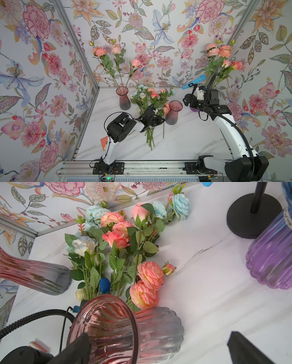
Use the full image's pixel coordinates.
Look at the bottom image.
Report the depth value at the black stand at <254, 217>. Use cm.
29.8cm

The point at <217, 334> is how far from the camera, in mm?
292mm

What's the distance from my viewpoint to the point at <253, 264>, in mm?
271mm

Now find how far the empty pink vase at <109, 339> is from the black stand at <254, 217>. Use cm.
37.5cm

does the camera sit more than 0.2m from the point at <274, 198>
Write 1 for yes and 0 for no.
1

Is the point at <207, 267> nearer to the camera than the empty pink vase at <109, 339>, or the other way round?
The empty pink vase at <109, 339>

